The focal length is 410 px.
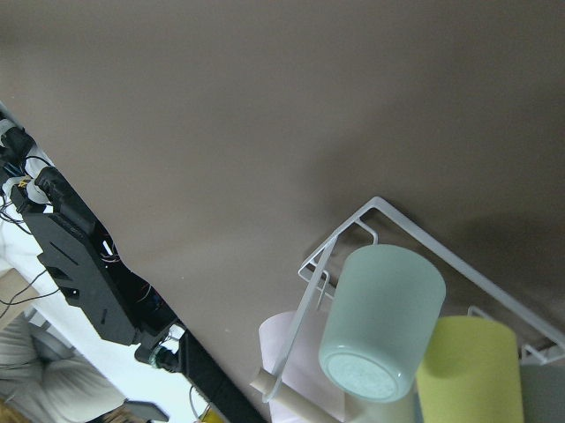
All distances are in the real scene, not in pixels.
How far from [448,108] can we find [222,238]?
0.277 m

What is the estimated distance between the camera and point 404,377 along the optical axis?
0.241 meters

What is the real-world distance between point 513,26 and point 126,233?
464 mm

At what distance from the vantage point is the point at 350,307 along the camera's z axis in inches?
10.22

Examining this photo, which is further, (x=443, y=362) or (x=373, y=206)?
(x=373, y=206)

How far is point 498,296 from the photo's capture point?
0.355m

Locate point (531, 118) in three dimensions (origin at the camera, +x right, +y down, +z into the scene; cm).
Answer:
(16.8, -6.5, 27.7)

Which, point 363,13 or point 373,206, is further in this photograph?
point 373,206

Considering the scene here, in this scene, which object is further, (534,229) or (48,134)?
(48,134)

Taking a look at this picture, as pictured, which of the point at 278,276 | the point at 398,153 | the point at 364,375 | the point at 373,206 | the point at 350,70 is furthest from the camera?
the point at 278,276

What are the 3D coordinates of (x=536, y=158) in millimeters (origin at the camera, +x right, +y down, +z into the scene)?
(179, -40, 290)

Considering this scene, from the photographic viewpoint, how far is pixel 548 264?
0.333 meters

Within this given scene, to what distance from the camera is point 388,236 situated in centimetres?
37.5

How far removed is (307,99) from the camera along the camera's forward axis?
33.1 centimetres

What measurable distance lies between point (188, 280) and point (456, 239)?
1.117ft

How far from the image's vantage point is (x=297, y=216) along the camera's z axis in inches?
15.99

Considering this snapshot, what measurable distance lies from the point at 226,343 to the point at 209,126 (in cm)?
34.7

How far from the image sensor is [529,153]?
0.952ft

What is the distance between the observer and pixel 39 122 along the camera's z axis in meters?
0.472

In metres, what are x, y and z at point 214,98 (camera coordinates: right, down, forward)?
(-0.060, -0.103, 0.364)

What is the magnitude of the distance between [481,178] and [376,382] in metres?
0.173

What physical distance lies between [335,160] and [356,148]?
2.3 cm

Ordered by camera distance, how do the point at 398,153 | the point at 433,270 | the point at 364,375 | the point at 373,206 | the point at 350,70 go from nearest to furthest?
the point at 364,375 < the point at 433,270 < the point at 350,70 < the point at 398,153 < the point at 373,206
